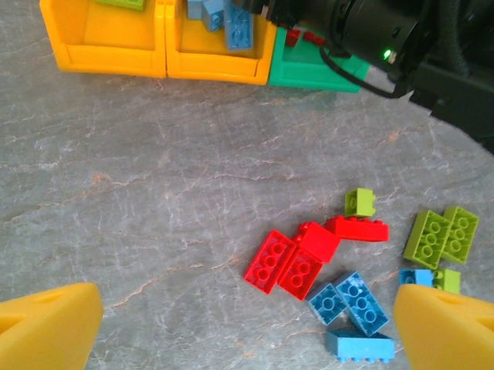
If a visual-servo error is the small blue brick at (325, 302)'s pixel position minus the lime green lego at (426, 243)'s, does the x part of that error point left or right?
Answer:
left
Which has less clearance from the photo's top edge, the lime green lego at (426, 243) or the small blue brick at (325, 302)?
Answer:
the lime green lego
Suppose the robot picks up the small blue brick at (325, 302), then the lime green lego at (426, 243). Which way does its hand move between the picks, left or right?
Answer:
right
